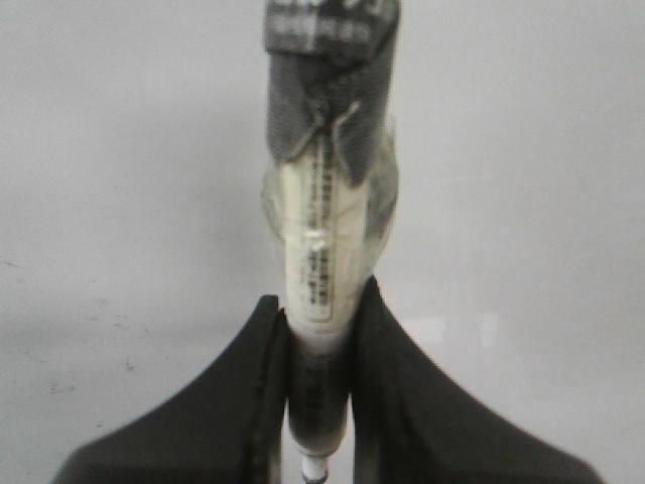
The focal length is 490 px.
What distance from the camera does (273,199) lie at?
0.11 metres

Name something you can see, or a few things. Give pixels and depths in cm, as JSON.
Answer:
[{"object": "whitish marker", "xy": [319, 242], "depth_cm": 9.5}]

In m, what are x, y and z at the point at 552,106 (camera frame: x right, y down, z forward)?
(0.073, -0.036, 0.158)

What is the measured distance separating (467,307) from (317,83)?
0.14m

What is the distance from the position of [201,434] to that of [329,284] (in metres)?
0.04

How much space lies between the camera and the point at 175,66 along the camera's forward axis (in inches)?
5.42

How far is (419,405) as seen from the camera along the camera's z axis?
0.07m

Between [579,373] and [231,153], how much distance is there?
0.17 metres

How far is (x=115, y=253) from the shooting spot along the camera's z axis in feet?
0.53

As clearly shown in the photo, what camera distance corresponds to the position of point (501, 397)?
0.21 metres

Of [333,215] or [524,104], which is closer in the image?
[333,215]

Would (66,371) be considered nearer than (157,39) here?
No

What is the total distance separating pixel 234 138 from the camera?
148 mm

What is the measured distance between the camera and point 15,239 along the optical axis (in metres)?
0.15

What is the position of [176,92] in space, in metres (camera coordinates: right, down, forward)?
(-0.041, -0.036, 0.141)

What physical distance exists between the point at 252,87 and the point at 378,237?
0.06 metres

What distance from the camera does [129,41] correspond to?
0.439 feet

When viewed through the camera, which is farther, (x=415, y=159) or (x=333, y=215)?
(x=415, y=159)
